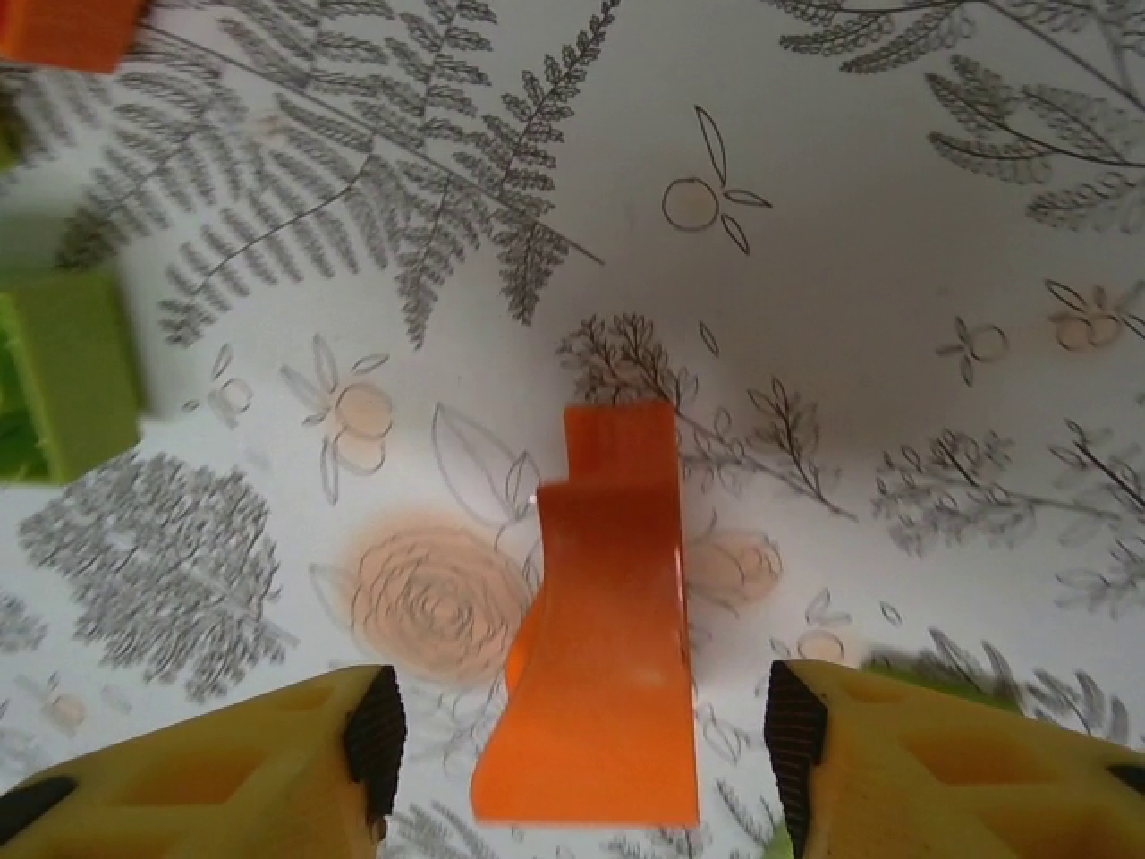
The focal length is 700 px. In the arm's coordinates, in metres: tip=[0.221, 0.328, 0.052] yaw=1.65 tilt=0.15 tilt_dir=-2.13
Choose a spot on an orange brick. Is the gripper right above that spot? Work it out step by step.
Orange brick: at (609, 609)
Going straight down, the gripper lands at: (592, 653)
Gap right in the picture ≈ 0.003 m
Gap up in the picture ≈ 0.008 m
Picture right, in the arm's axes = (cos(yaw), sin(yaw)) = (cos(1.65), sin(1.65)) = (-0.079, 0.997)
Picture up, in the arm's axes = (-sin(yaw), cos(yaw)) = (-0.997, -0.079)
Move = gap right * picture right + gap up * picture up = 0.003 * (-0.079, 0.997) + 0.008 * (-0.997, -0.079) = (-0.008, 0.002) m
New position = tip + move = (0.221, 0.328) + (-0.008, 0.002) = (0.213, 0.330) m
Distance to move = sqrt((-0.008)^2 + 0.002^2) = 0.008 m
Lined up (within 0.02 m)? 0.008 < 0.02, so yes
